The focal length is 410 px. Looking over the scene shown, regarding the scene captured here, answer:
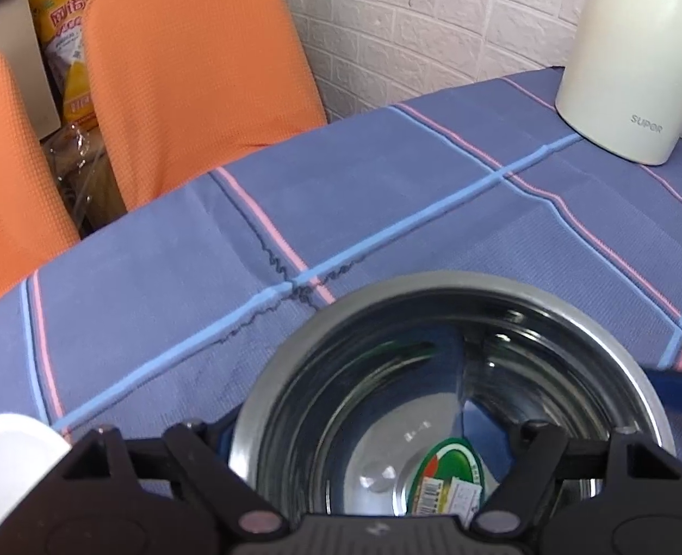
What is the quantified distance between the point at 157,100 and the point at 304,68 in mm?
273

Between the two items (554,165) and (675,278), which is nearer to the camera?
(675,278)

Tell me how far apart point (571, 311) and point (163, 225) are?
0.223 metres

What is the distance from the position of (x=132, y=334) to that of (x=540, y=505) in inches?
7.38

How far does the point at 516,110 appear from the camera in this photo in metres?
0.326

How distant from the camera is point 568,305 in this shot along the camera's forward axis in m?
0.128

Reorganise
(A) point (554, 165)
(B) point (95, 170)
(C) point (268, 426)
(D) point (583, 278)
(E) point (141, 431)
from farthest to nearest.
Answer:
(B) point (95, 170) > (A) point (554, 165) > (D) point (583, 278) > (E) point (141, 431) > (C) point (268, 426)

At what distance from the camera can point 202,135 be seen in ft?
2.070

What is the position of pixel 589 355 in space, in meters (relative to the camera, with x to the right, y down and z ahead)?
(0.088, 0.027, 0.122)

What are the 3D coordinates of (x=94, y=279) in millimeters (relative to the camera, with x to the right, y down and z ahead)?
(-145, -1, 205)

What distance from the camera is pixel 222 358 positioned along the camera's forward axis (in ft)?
0.569

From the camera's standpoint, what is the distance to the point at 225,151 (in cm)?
66.9

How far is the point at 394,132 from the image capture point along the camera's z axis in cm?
29.2

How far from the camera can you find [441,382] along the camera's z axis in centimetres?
14.5

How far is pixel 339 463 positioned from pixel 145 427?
86 mm

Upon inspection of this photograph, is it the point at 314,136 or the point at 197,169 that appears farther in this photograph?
the point at 197,169

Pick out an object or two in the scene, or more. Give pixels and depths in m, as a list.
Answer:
- steel bowl (558, 357): 0.130 m
- cream SUPOR jug (639, 46): 0.218 m
- blue checked cloth (422, 205): 0.236 m

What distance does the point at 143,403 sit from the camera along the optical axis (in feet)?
0.521
